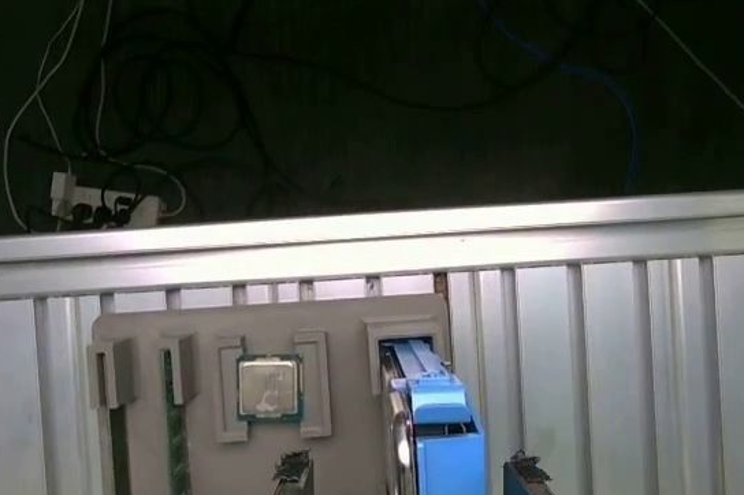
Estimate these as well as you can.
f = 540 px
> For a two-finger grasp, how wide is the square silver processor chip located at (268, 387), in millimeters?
Best guess: 35 millimeters.
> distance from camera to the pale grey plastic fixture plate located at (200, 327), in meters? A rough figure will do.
0.31 meters, roughly.
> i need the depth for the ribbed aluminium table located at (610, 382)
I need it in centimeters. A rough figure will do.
Looks like 32 centimeters.
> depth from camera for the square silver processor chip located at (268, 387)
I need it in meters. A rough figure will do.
Its depth is about 0.30 meters.
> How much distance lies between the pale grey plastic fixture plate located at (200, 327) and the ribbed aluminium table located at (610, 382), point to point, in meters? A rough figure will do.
Best guess: 0.24 meters.
